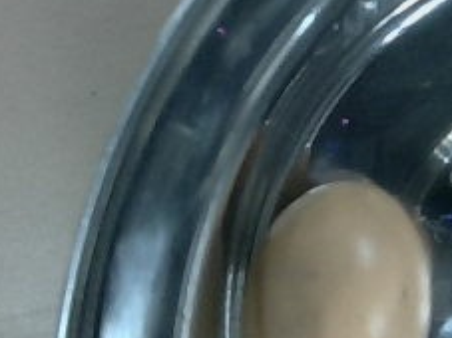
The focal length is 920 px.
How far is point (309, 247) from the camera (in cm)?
21.7
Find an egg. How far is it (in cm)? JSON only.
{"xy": [335, 319], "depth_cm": 21.5}
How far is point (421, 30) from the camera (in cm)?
22.9
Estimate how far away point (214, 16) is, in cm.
18.5
